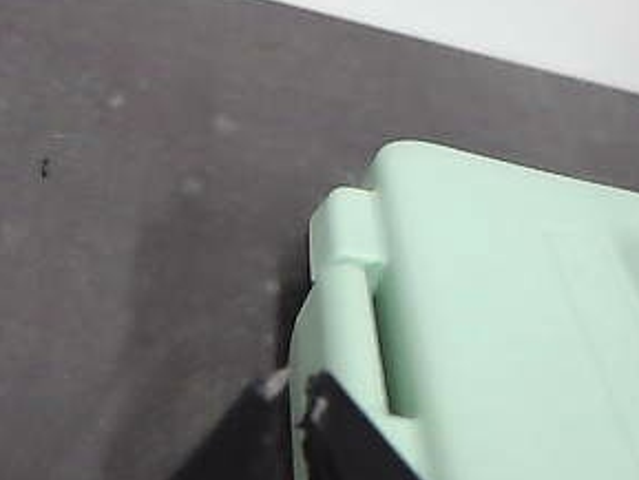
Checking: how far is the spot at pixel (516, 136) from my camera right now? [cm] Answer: 68.9 centimetres
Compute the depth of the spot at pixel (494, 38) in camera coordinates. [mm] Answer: 781 millimetres
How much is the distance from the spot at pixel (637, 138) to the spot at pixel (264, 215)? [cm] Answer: 35.1 centimetres
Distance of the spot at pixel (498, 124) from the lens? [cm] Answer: 69.3 centimetres
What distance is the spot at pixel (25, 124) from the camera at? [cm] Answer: 52.1 centimetres
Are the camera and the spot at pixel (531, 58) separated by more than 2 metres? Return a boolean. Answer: false
